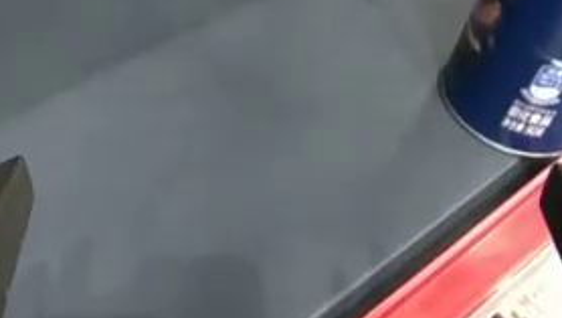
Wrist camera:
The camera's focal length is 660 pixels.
Operator: The surface at (49, 161) vs the surface at (5, 225), which is nearer the lens?
A) the surface at (49, 161) B) the surface at (5, 225)
Robot: B)
Operator: How long would a straight line from the surface at (211, 71) to the surface at (5, 225) be?
A) 19 centimetres B) 35 centimetres
Robot: A)
Operator: What's the z-distance of the surface at (251, 225) from the camera?
A) 9 centimetres B) 40 centimetres C) 24 centimetres D) 15 centimetres
Robot: C)
Operator: Is the surface at (231, 29) less than 50 centimetres from the camera?
A) No B) Yes
Robot: B)
Operator: I'm trying to figure out if the surface at (168, 11) or the surface at (269, 177) is closer to the camera. Which?
A) the surface at (269, 177) B) the surface at (168, 11)
Robot: A)
Operator: depth from camera for the surface at (211, 71)
A) 29 centimetres B) 43 centimetres
Robot: A)
Operator: Find the real distance, not the image one, between the surface at (168, 11) and the surface at (251, 225).
A) 13 centimetres B) 20 centimetres
Robot: A)
Operator: Could you work out the distance between the surface at (231, 29) and the surface at (49, 161)?
A) 11 centimetres B) 5 centimetres C) 23 centimetres
Robot: A)
